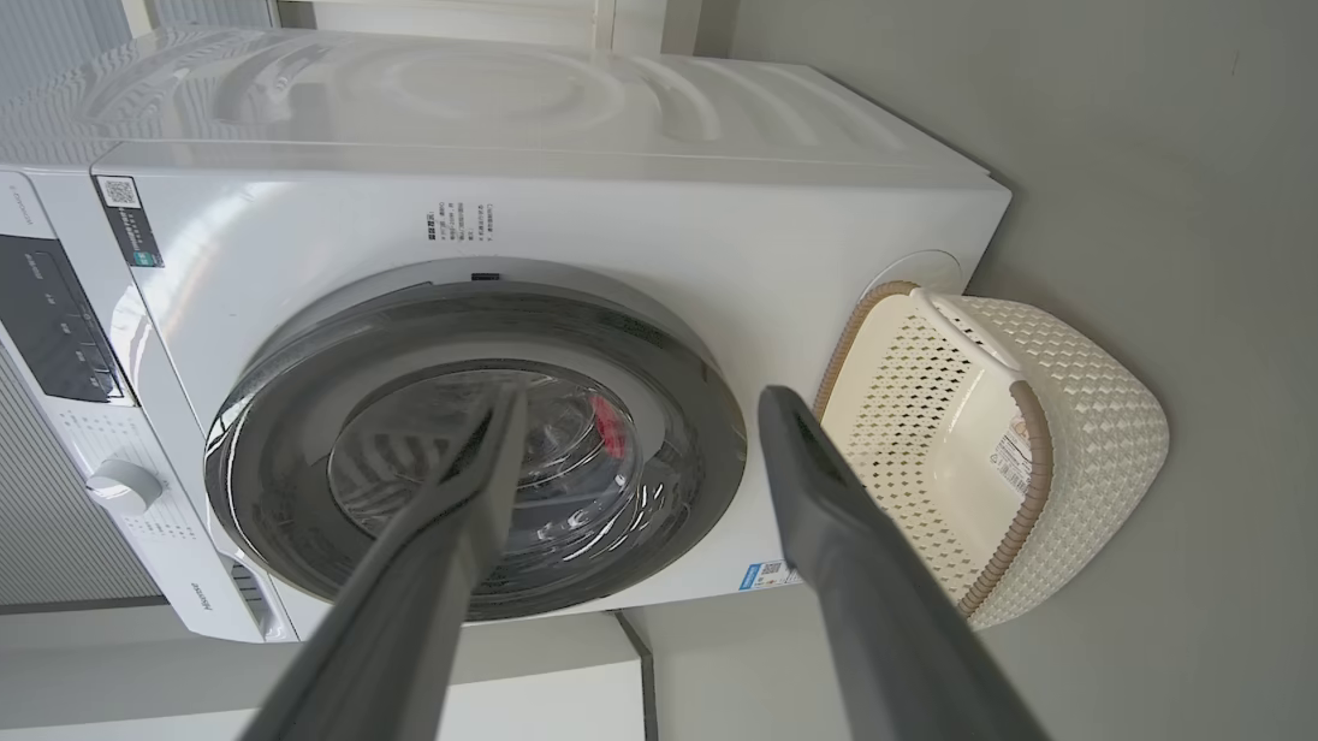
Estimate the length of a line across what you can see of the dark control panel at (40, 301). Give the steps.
Actual size ≈ 14.7 cm
Edges: (3, 233), (95, 402)
Size in pixels = √((95 - 3)² + (402 - 233)²) = 192 px
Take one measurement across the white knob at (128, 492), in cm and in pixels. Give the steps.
Actual size ≈ 5.5 cm
Edges: (100, 466), (147, 509)
Size in pixels = √((147 - 100)² + (509 - 466)²) = 64 px
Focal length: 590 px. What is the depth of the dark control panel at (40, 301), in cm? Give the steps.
Depth = focal length × actual size / size in pixels = 590 × 14.7 / 192 = 45.2 cm
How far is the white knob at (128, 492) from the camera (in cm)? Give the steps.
Depth = focal length × actual size / size in pixels = 590 × 5.5 / 64 = 50.7 cm
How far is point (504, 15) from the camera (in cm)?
126.0
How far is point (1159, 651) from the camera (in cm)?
40.9
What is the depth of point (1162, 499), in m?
0.410
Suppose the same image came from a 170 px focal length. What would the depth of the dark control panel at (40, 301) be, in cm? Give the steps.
Depth = focal length × actual size / size in pixels = 170 × 14.7 / 192 = 13.0 cm
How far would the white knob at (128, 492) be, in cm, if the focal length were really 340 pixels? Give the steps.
Depth = focal length × actual size / size in pixels = 340 × 5.5 / 64 = 29.2 cm
